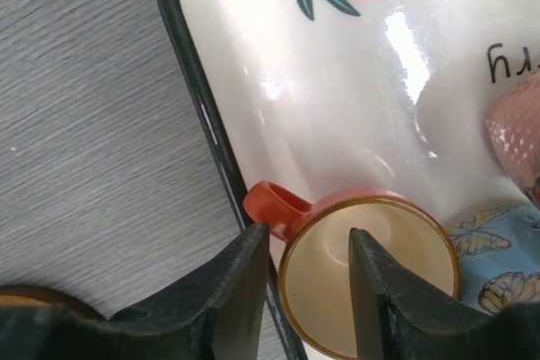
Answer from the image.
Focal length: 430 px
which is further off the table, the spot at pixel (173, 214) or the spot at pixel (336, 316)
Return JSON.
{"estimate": "spot at pixel (336, 316)"}
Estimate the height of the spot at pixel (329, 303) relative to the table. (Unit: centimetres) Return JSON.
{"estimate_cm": 5.7}
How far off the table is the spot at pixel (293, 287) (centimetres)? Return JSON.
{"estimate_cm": 5.9}
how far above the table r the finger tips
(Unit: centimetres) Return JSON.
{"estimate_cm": 5.8}
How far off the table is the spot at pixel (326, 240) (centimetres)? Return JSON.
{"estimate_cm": 5.5}
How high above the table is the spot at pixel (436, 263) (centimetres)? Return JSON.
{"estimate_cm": 5.7}
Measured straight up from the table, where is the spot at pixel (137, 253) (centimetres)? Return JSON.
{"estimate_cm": 0.0}
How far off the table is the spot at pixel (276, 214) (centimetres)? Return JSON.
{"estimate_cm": 5.5}
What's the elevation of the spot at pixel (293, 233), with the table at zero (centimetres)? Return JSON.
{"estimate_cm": 6.2}
